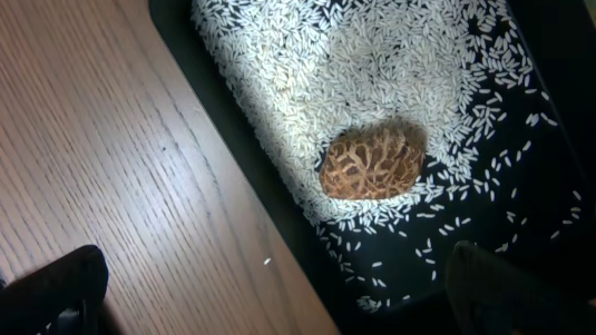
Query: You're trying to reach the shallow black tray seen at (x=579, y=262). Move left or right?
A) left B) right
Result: B)
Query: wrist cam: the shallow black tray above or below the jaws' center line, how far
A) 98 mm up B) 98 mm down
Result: B)
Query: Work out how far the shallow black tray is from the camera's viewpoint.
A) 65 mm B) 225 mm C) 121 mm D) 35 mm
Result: B)
